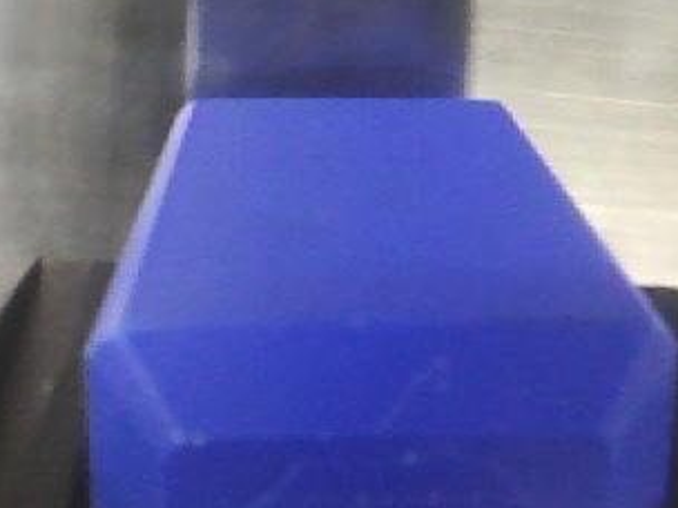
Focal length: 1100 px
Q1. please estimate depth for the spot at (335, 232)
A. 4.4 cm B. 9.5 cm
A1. B

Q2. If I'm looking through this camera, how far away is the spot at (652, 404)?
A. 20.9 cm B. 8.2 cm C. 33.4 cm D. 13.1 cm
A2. B

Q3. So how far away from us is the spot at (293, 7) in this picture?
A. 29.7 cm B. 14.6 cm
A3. B

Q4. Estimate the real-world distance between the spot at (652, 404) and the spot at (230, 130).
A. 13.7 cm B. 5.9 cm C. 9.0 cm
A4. B

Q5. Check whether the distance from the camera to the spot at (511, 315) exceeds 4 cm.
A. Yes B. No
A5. A

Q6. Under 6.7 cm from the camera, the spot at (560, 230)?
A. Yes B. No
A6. B

